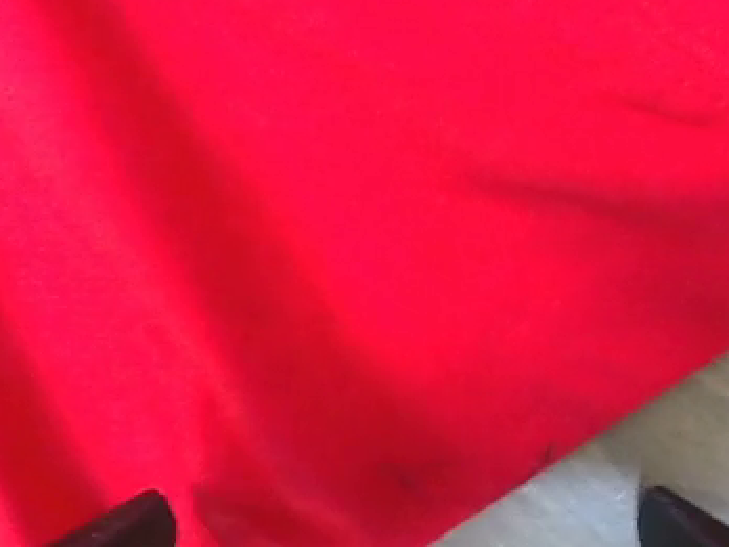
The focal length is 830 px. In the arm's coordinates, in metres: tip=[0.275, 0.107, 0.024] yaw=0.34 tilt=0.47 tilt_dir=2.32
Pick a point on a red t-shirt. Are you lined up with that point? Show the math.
Red t-shirt: at (294, 216)
Where the gripper would land: (404, 497)
Offset right in the picture ≈ -0.018 m
Offset up in the picture ≈ 0.050 m
Picture right, in the arm's axes = (cos(yaw), sin(yaw)) = (cos(0.34), sin(0.34)) = (0.943, 0.333)
Picture up, in the arm's axes = (-sin(yaw), cos(yaw)) = (-0.333, 0.943)
Move = offset right × picture right + offset up × picture up = -0.018 × (0.943, 0.333) + 0.050 × (-0.333, 0.943) = (-0.034, 0.041) m
Goal = tip + move = (0.275, 0.107) + (-0.034, 0.041) = (0.241, 0.148) m
Length of the move = √((-0.034)² + 0.041²) = 0.053 m
Lined up (within 0.02 m)? 0.053 ≥ 0.02, so no
